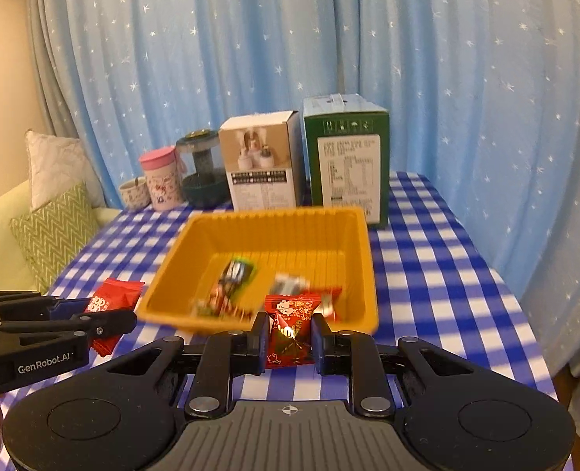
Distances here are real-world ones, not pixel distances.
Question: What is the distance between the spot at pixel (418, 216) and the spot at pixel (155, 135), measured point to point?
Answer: That's roughly 94.4 centimeters.

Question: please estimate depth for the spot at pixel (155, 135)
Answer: I'd estimate 97.5 centimeters.

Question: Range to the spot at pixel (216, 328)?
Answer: Roughly 28.5 centimeters.

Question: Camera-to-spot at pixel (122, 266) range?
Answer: About 48.6 centimeters from the camera.

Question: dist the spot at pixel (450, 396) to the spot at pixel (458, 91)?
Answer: Approximately 74.4 centimeters.

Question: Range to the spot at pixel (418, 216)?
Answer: It's 51.2 centimeters away.

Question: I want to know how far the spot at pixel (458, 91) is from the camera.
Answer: 56.2 centimeters from the camera.

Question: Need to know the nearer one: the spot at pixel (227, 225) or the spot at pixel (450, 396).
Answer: The spot at pixel (450, 396) is closer to the camera.

